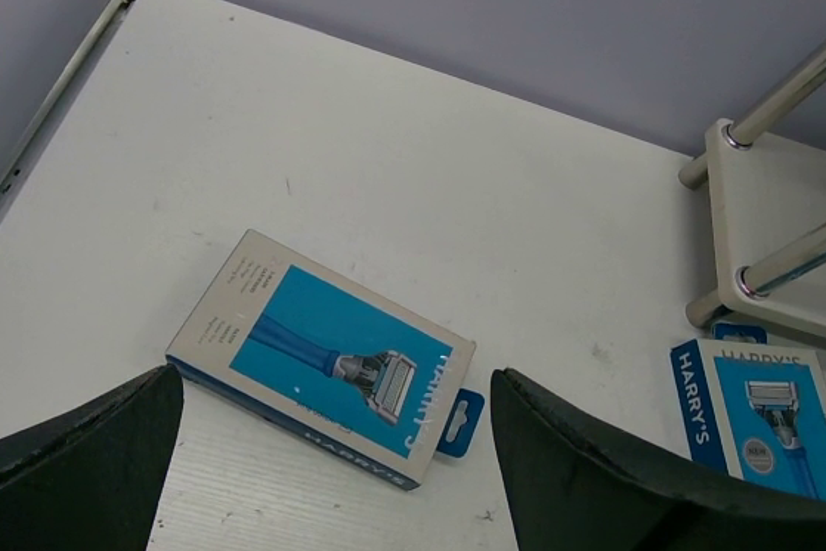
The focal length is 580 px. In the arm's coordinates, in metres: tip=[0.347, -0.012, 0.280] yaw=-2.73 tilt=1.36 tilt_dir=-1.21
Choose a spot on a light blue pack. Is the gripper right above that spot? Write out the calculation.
Light blue pack: at (287, 337)
Where the gripper would land: (271, 514)
Offset right in the picture ≈ 0.001 m
Offset up in the picture ≈ 0.112 m
Picture right, in the arm's axes = (cos(yaw), sin(yaw)) = (cos(-2.73), sin(-2.73)) = (-0.916, -0.400)
Picture up, in the arm's axes = (-sin(yaw), cos(yaw)) = (0.400, -0.916)
Move = offset right × picture right + offset up × picture up = 0.001 × (-0.916, -0.400) + 0.112 × (0.400, -0.916) = (0.044, -0.103) m
Target = tip + move = (0.347, -0.012) + (0.044, -0.103) = (0.391, -0.115) m
Distance to move = √(0.044² + (-0.103)²) = 0.112 m
Lined up (within 0.02 m)? 0.112 ≥ 0.02, so no
